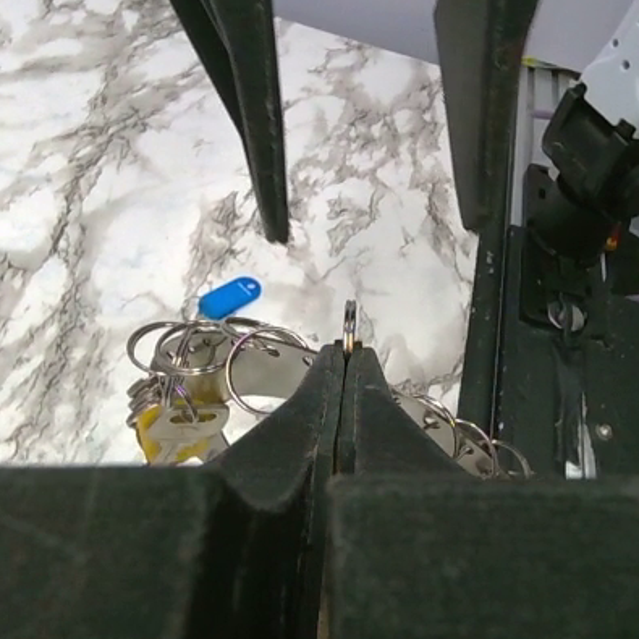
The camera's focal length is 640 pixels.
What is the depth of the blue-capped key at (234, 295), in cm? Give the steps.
Real size ≈ 4.8 cm
Edge pixels: (199, 313), (258, 284)
Size in the image = √((258 − 199)² + (313 − 284)²) = 66 px
Distance = focal length × real size / size in the image = 640 × 4.8 / 66 = 46.5 cm
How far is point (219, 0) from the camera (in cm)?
11.5
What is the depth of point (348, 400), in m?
0.109
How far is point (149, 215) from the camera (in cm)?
48.4
